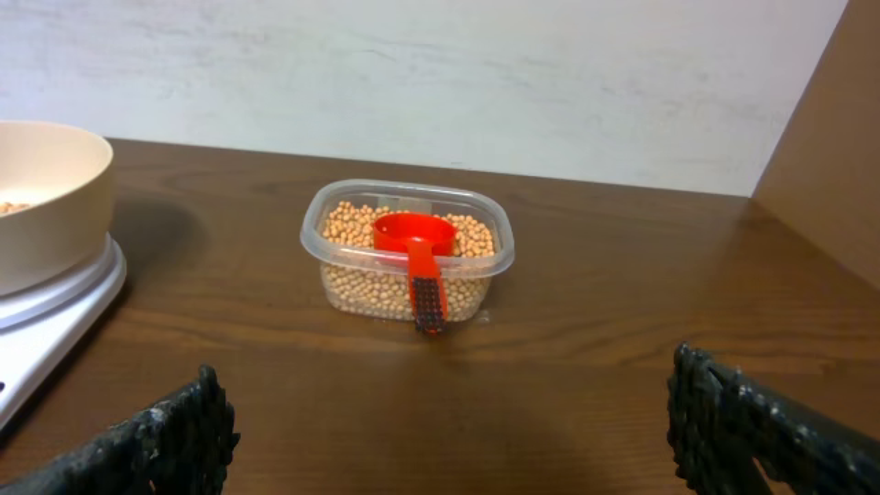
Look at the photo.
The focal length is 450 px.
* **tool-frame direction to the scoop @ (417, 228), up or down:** down
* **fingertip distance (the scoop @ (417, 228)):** 27.7 cm
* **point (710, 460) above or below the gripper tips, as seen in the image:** below
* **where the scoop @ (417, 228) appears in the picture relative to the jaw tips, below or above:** above
